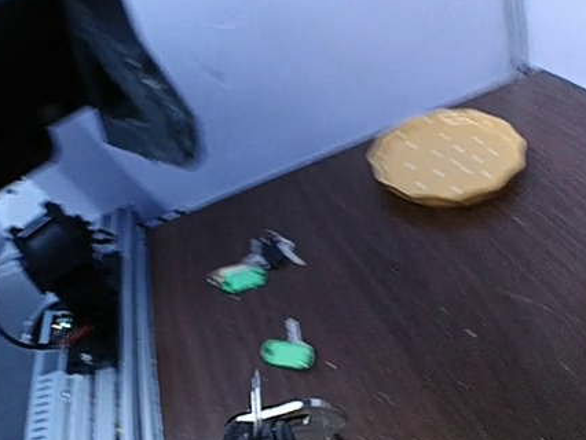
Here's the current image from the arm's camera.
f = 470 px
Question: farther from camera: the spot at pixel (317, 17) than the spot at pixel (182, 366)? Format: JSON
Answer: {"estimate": true}

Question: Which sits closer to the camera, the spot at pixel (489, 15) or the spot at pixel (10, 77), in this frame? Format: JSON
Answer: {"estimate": "spot at pixel (10, 77)"}

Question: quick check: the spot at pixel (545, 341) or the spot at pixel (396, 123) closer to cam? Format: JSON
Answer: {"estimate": "spot at pixel (545, 341)"}

